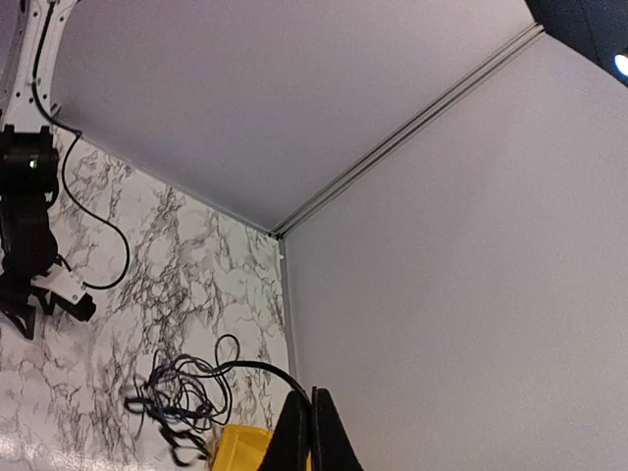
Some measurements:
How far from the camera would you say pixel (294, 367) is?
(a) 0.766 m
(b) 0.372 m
a
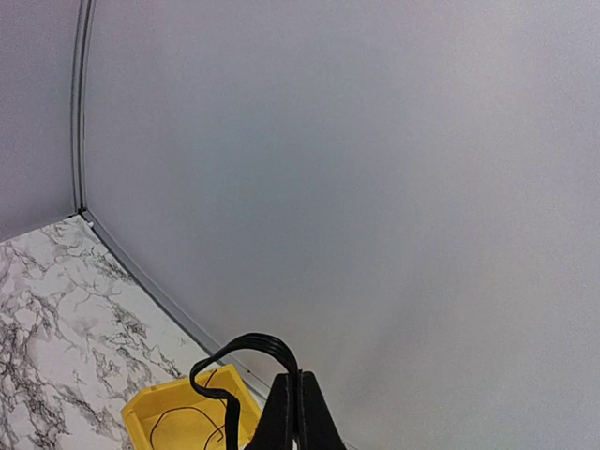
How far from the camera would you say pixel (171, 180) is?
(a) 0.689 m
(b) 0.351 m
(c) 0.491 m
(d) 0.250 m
c
